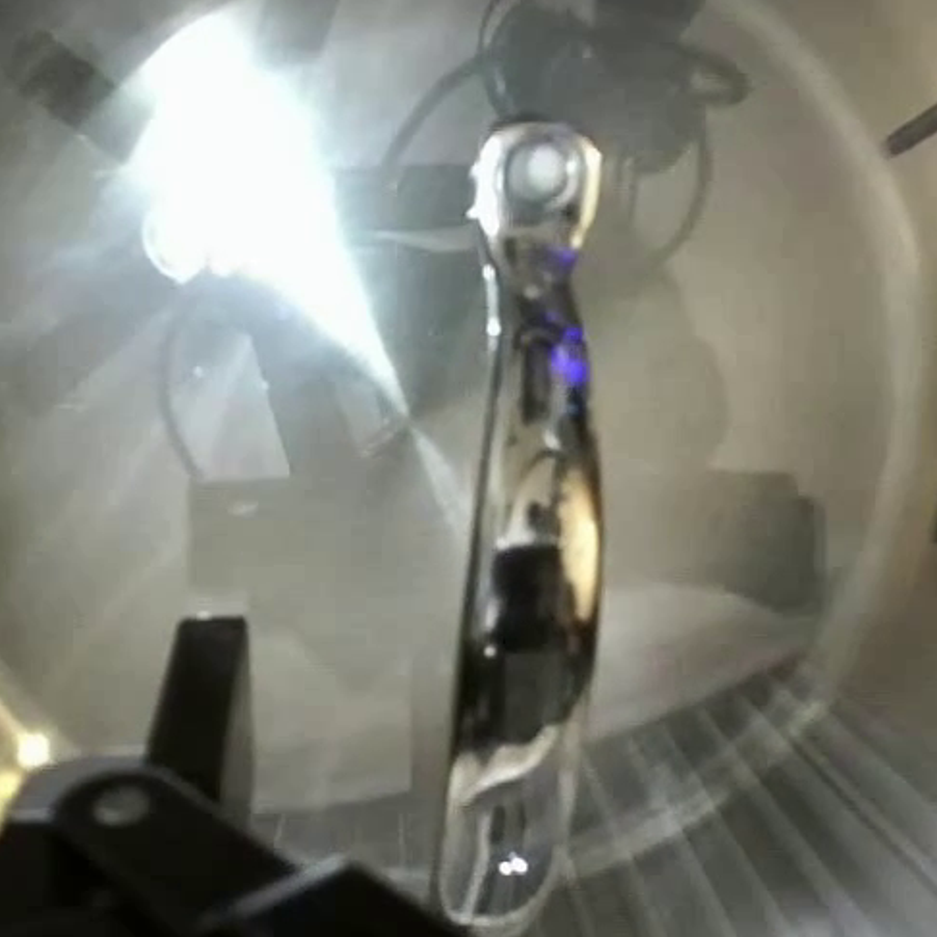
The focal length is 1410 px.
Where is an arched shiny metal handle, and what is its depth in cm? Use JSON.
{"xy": [538, 515], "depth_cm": 15.7}
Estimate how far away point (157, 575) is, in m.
0.32
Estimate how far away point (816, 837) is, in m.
0.30
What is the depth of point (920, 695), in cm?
29.4
